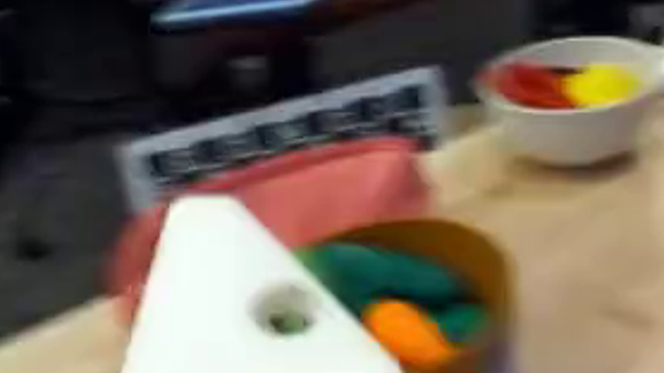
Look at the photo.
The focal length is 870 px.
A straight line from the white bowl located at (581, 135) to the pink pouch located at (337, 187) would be 20 cm long.
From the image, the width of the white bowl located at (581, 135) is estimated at 13 cm.
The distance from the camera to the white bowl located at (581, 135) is 68 cm.
